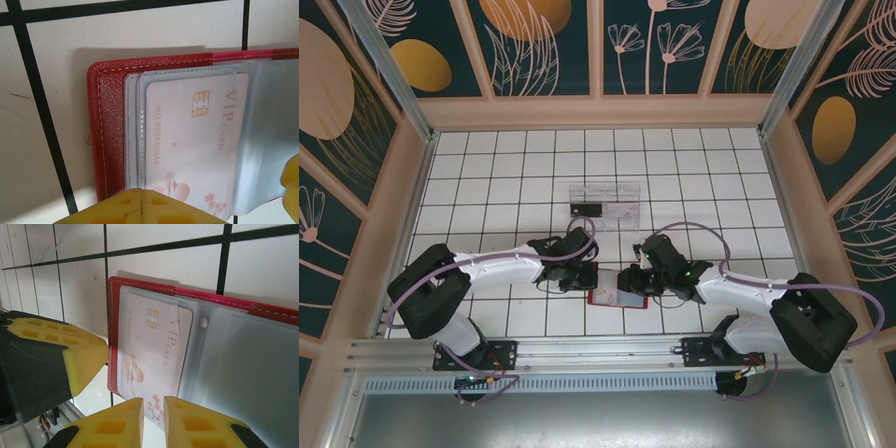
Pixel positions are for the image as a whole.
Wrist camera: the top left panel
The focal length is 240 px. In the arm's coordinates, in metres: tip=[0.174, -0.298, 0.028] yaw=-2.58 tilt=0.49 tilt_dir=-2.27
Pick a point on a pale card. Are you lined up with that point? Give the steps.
Pale card: at (191, 144)
Going straight down, the gripper lands at: (129, 187)
Gap right in the image ≈ 0.030 m
Gap up in the image ≈ 0.016 m
Image right, in the arm's axes = (cos(yaw), sin(yaw)) = (cos(-2.58), sin(-2.58)) = (-0.846, -0.533)
Image up, in the arm's axes = (-sin(yaw), cos(yaw)) = (0.533, -0.846)
Move = gap right · image right + gap up · image up = 0.030 · (-0.846, -0.533) + 0.016 · (0.533, -0.846) = (-0.017, -0.030) m
Target = tip + move = (0.174, -0.298) + (-0.017, -0.030) = (0.157, -0.328) m
Distance to move = √((-0.017)² + (-0.030)²) = 0.034 m
Lined up (within 0.02 m)? 0.034 ≥ 0.02, so no
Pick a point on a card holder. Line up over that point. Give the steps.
Card holder: at (105, 132)
Going straight down, the gripper lands at: (129, 187)
Gap right in the image ≈ -0.009 m
Gap up in the image ≈ 0.027 m
Image right, in the arm's axes = (cos(yaw), sin(yaw)) = (cos(-2.58), sin(-2.58)) = (-0.846, -0.533)
Image up, in the arm's axes = (-sin(yaw), cos(yaw)) = (0.533, -0.846)
Move = gap right · image right + gap up · image up = -0.009 · (-0.846, -0.533) + 0.027 · (0.533, -0.846) = (0.022, -0.018) m
Target = tip + move = (0.174, -0.298) + (0.022, -0.018) = (0.196, -0.316) m
Distance to move = √(0.022² + (-0.018)²) = 0.028 m
Already lined up (within 0.02 m)? 0.028 ≥ 0.02, so no
